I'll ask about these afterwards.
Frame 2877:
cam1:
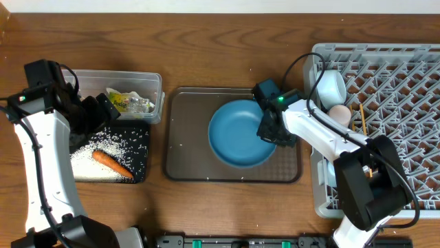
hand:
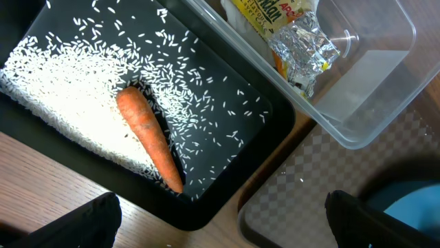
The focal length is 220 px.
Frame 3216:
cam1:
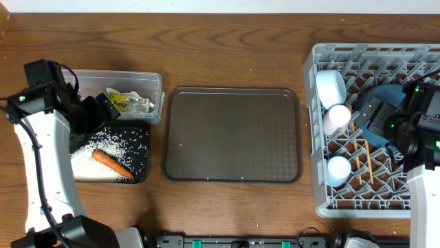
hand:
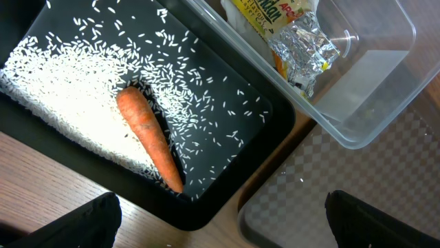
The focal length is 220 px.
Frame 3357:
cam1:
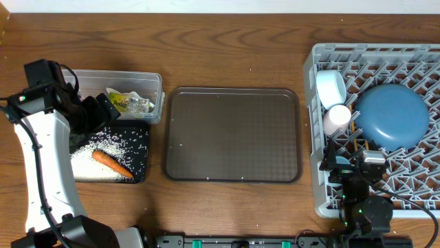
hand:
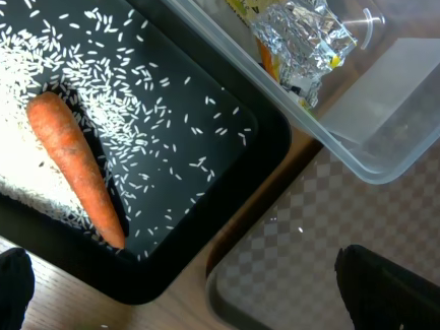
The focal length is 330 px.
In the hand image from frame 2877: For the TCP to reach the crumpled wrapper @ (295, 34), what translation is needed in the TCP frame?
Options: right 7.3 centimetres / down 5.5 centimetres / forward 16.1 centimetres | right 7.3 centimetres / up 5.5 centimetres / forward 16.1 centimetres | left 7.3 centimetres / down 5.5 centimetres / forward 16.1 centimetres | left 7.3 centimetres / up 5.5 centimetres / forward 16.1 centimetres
right 7.3 centimetres / up 5.5 centimetres / forward 16.1 centimetres
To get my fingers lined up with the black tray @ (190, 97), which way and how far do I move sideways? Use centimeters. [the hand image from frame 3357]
right 0.7 centimetres
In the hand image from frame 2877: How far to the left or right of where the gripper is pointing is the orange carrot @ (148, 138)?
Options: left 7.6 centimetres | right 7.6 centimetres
left 7.6 centimetres
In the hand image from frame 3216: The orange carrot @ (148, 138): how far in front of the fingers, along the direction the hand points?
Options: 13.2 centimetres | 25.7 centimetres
13.2 centimetres
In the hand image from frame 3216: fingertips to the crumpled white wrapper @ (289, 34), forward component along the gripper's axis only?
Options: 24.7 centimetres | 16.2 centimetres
16.2 centimetres
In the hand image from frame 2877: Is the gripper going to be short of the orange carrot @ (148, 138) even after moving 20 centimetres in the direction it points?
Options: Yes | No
No
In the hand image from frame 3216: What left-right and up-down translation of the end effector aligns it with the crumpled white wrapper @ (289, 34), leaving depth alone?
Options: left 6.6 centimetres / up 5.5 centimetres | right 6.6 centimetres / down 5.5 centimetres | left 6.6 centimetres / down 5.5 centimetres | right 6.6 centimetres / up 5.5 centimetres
right 6.6 centimetres / up 5.5 centimetres
